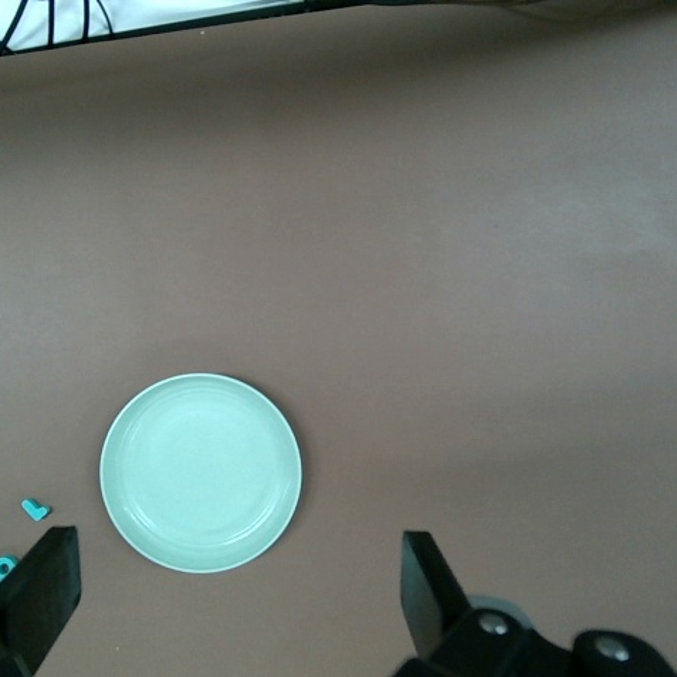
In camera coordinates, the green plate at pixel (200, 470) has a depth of 56 cm.
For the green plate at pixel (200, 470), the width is 20 cm.
